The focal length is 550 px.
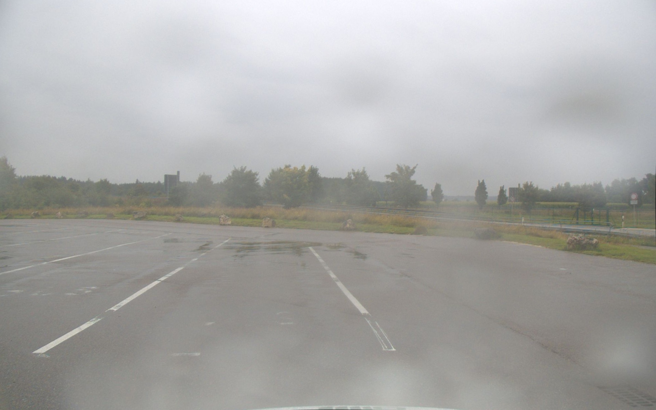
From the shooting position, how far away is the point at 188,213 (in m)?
46.6

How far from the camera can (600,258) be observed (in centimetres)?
1509

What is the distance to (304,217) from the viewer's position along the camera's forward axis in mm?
38023

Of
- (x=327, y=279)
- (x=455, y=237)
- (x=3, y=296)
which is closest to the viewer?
(x=3, y=296)

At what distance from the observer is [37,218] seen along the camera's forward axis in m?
58.6

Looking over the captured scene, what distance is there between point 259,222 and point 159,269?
2507cm

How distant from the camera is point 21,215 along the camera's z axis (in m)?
67.6

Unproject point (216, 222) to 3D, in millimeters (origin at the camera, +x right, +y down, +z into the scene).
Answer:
(-8491, 1478, 40022)

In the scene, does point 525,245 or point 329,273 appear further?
point 525,245

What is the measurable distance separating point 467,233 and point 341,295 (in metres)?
18.4

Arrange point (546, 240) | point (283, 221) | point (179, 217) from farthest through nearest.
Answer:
point (179, 217) → point (283, 221) → point (546, 240)

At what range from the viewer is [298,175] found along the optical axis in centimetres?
7162

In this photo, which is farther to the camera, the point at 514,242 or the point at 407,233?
the point at 407,233

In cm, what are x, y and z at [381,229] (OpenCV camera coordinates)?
(268, 148, 3081)

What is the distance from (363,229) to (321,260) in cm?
1634

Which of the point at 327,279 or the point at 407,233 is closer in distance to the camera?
the point at 327,279

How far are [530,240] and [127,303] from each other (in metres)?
17.7

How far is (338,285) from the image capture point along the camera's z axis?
1067cm

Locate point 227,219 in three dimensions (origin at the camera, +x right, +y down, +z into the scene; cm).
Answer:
(-739, 118, 3855)

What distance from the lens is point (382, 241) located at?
2370 cm

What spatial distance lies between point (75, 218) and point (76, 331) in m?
50.9

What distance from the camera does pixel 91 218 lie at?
5078 cm

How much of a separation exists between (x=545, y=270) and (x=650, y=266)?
262cm
